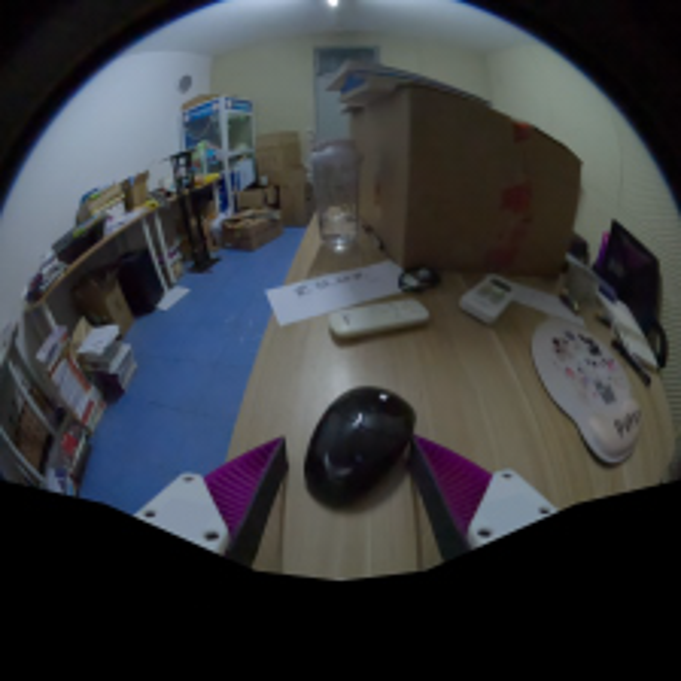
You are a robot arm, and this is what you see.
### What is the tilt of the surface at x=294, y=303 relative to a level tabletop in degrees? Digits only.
1

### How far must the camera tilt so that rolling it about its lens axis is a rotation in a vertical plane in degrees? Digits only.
42

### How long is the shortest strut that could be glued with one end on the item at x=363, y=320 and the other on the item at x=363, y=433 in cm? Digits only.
11.4

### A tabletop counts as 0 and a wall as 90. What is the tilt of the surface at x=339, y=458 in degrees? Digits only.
30

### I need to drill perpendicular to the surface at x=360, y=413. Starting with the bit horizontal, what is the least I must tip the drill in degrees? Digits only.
83

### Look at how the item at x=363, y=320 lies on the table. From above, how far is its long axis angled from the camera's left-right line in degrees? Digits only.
14

